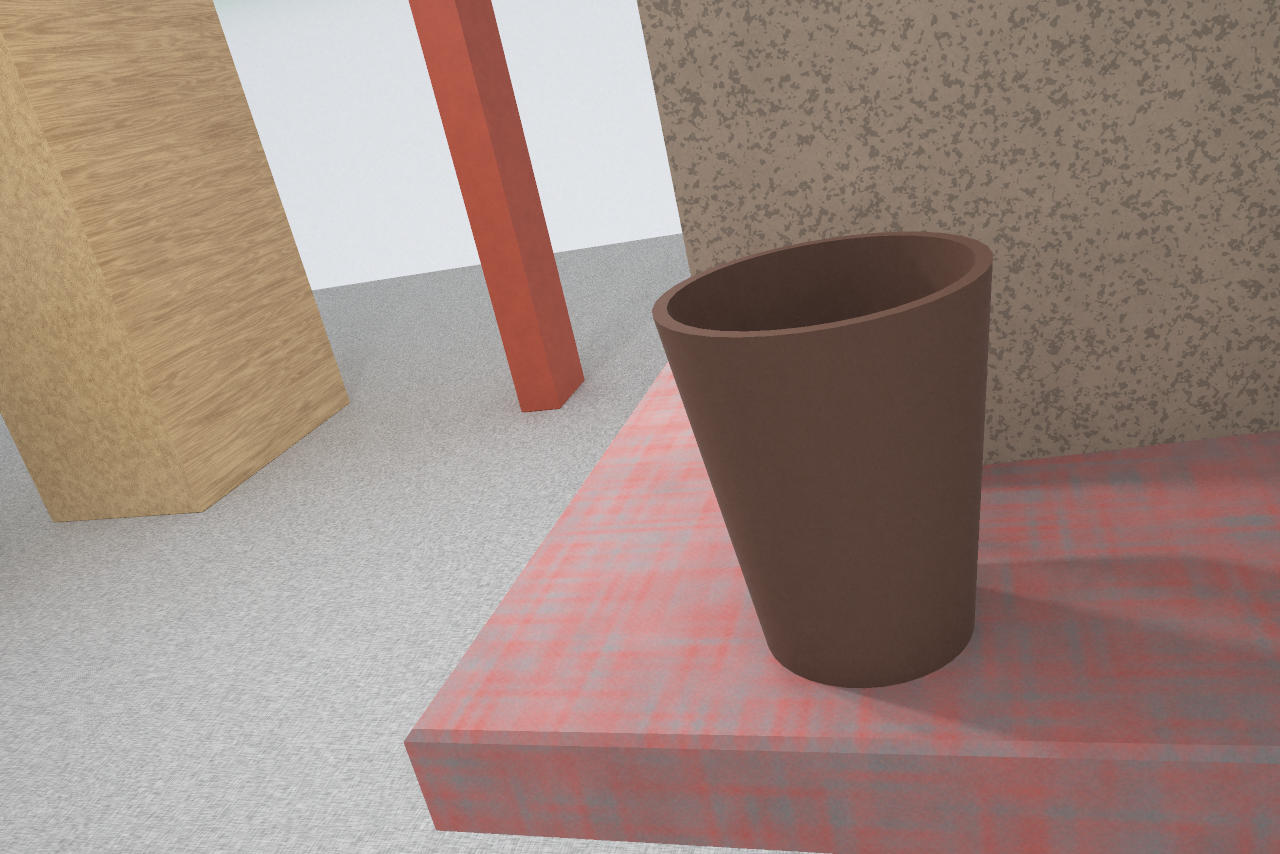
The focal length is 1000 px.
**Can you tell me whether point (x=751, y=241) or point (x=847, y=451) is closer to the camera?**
point (x=847, y=451)

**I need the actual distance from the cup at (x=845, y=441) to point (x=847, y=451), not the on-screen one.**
2 millimetres

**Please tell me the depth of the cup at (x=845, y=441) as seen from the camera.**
174 millimetres

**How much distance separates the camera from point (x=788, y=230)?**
262 millimetres

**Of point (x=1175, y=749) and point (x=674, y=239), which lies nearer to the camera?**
point (x=1175, y=749)

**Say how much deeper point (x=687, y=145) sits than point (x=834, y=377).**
89 millimetres

